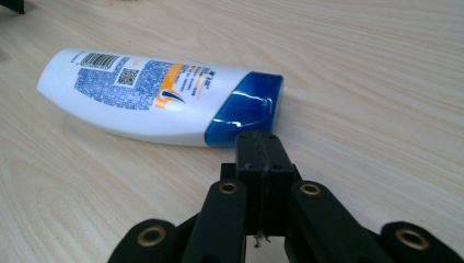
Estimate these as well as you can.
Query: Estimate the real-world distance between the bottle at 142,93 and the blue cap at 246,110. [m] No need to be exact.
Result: 0.07 meters or so.
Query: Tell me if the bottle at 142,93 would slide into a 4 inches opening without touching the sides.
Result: Yes
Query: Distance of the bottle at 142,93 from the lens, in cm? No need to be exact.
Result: Maybe 15 centimeters.
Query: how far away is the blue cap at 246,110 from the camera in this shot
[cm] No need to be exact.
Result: About 14 centimeters from the camera.
